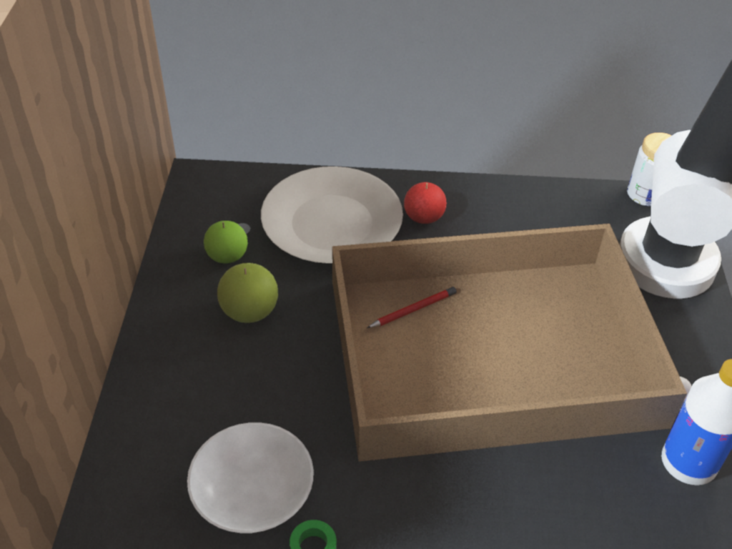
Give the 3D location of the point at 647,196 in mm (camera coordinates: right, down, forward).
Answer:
(440, -122, 1422)

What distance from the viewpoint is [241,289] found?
47.65 inches

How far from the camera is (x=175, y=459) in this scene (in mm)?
1111

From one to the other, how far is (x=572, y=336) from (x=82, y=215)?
66.3 cm

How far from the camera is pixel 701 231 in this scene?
122.0 centimetres

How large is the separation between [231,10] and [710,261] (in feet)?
8.172

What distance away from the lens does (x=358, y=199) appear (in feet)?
4.704

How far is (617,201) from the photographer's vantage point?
57.05 inches

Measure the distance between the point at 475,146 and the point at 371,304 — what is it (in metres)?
1.666

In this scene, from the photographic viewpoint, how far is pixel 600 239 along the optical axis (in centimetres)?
131.2

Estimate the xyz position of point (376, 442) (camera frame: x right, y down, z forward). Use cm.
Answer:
(1.2, 20.2, 108.9)

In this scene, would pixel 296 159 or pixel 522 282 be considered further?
pixel 296 159

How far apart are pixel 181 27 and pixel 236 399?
2.420 meters

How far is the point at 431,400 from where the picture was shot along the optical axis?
1.174 metres

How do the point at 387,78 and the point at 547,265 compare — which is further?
the point at 387,78

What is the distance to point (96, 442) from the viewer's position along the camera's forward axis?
112.5 cm

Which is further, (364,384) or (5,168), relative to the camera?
(364,384)
